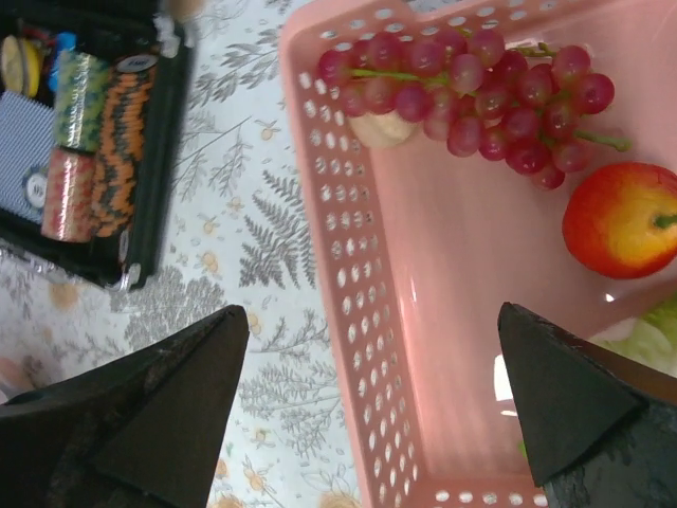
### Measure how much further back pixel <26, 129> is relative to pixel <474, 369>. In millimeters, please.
About 117 millimeters.

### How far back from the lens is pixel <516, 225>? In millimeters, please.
About 264 millimeters.

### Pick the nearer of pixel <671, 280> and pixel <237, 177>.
Pixel <671, 280>.

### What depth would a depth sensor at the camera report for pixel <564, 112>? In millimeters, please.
About 215 millimeters.

